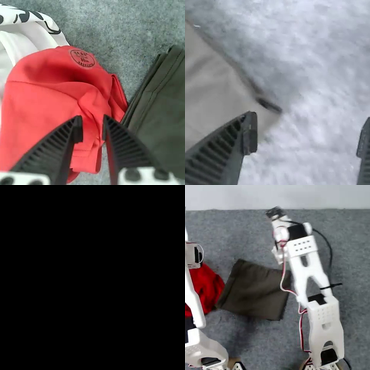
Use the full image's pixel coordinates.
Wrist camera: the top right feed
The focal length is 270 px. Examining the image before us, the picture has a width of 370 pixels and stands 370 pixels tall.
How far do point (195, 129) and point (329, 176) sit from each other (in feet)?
0.376

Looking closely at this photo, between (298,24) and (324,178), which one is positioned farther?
(324,178)

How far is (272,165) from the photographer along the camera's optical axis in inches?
8.76

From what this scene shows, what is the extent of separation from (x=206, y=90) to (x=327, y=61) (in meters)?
0.093

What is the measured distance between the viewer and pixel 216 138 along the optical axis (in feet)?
0.365

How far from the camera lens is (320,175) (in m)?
0.226

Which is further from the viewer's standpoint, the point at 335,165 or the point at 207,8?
the point at 335,165

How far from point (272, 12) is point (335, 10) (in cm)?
4.5

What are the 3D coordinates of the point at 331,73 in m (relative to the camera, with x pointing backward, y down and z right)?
(-0.202, -0.015, 0.040)

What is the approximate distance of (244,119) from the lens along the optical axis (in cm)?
12.8

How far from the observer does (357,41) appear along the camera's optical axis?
194 millimetres

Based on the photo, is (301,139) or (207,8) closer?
(207,8)

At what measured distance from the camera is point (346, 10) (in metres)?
0.187

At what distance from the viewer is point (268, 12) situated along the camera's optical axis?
18.9 centimetres

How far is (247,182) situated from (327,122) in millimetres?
82

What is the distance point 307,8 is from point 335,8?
2.0 centimetres

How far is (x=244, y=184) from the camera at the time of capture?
0.742 ft

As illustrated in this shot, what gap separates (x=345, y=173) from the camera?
226 mm

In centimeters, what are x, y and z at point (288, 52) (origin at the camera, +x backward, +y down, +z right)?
(-19.7, -2.9, 0.8)

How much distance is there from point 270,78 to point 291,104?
2.6cm

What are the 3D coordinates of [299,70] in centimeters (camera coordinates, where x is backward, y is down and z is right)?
(-20.1, -1.7, 1.7)
